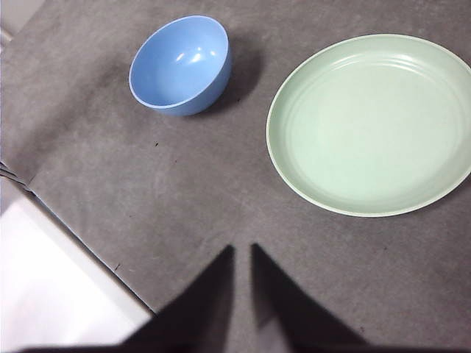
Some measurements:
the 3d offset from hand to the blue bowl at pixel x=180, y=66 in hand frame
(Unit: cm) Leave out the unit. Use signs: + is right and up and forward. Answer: [-8, +5, +38]
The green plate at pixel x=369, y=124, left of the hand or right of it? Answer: right
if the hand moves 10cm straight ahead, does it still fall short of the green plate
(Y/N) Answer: Y.
